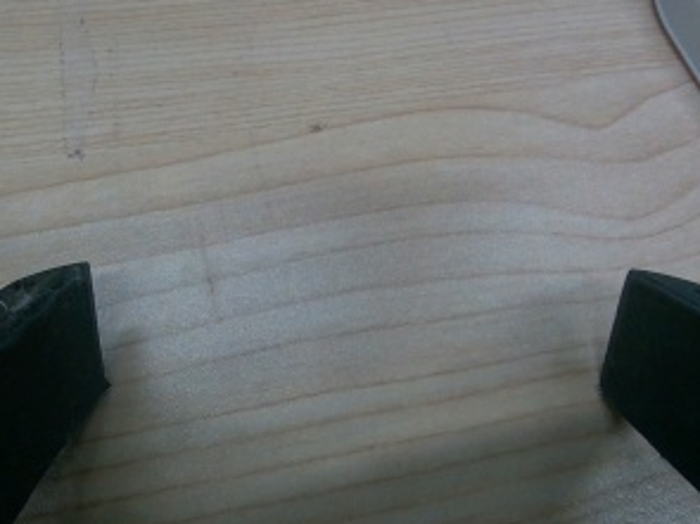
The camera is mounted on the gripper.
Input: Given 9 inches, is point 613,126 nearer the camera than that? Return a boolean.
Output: true
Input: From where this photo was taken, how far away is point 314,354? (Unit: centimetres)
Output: around 9.7 centimetres
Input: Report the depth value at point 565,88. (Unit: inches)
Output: around 5.2 inches
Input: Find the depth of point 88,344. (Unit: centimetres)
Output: around 7.7 centimetres
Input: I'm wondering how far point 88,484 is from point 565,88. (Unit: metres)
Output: around 0.135 metres
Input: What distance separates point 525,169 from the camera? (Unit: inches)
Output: around 4.7 inches
